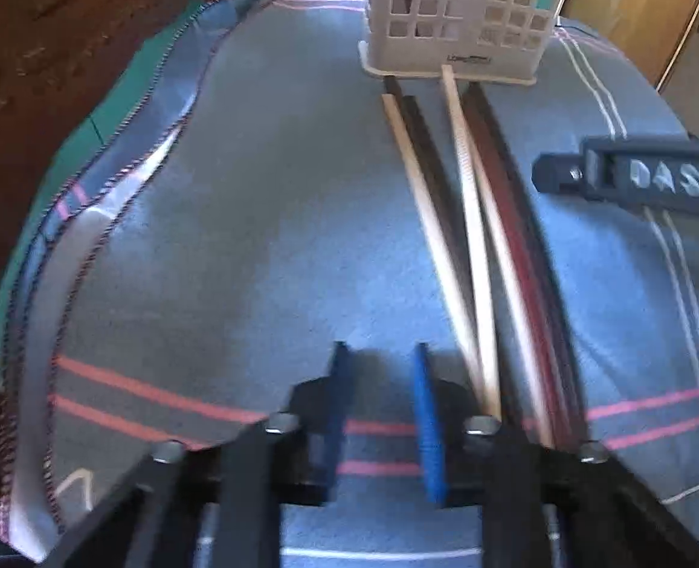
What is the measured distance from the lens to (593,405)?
115 millimetres

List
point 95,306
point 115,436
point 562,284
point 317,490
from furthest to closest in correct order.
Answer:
point 562,284
point 95,306
point 115,436
point 317,490

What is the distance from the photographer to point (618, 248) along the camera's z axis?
150mm

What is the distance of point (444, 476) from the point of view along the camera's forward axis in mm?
68

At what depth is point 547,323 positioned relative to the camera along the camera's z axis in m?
0.133

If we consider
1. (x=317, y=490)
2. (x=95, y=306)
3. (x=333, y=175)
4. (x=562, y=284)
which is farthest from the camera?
(x=333, y=175)

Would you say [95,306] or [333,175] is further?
[333,175]

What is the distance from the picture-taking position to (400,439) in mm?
115

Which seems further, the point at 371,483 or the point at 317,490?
the point at 371,483

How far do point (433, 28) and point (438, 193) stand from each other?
0.124 m

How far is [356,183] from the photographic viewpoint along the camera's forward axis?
16.8cm

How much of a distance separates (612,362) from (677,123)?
0.823 ft

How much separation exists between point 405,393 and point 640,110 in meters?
0.289

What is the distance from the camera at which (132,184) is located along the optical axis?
0.487 feet

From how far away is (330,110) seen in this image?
0.195 meters

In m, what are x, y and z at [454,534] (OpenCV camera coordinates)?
(0.032, 0.082, 0.097)

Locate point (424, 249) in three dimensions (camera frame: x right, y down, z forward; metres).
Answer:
(0.031, -0.014, 0.151)

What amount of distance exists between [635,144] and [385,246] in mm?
103

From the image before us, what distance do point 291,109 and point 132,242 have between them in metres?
0.115

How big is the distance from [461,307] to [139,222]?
5.44 inches

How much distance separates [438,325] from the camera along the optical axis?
0.135 meters

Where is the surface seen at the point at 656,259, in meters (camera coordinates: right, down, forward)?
(0.160, -0.010, 0.145)

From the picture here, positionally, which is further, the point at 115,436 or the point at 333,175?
the point at 333,175
